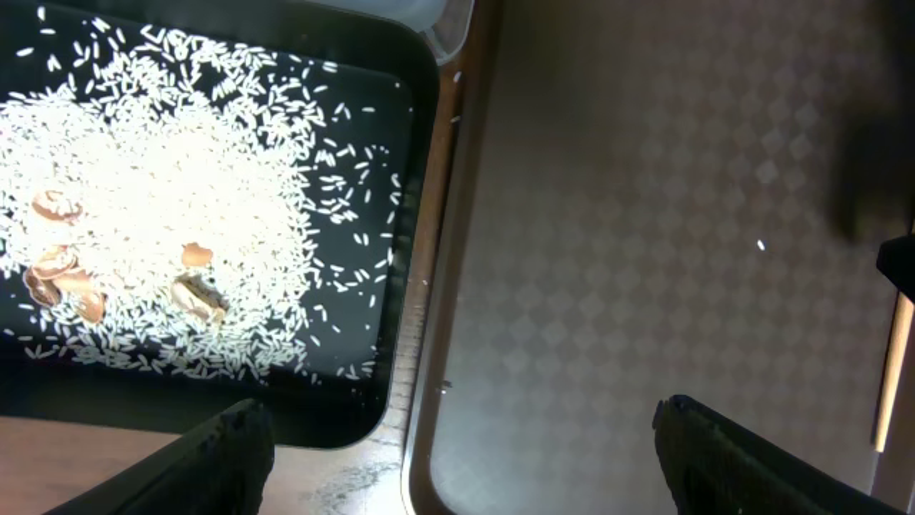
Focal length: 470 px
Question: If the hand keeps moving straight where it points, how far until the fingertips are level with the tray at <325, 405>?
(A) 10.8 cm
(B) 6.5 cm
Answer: A

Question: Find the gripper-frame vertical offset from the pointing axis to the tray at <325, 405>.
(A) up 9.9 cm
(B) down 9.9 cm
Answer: B

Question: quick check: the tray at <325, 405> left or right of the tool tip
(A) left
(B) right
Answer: A

